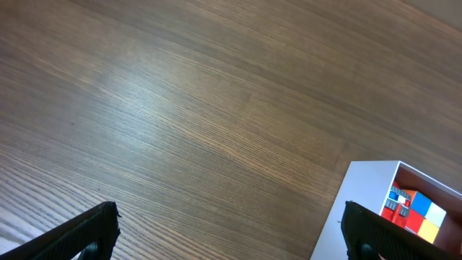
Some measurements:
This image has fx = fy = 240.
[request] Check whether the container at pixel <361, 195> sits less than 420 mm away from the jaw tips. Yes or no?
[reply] yes
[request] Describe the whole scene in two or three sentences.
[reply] The camera looks down on a mostly empty brown surface with a wood-grain pattern. At the right edge, a box with white outer sides and a reddish inside holds something made of red, blue, white, yellow and orange squares. Two black gripper fingers reach in from the lower left and lower right.
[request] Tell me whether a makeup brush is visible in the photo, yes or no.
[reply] No, there is no makeup brush in view.
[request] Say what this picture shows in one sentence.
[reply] A brown wood-grain surface seen from above, with a white-sided box holding colourful blocks at the right and dark gripper fingers at the lower corners.
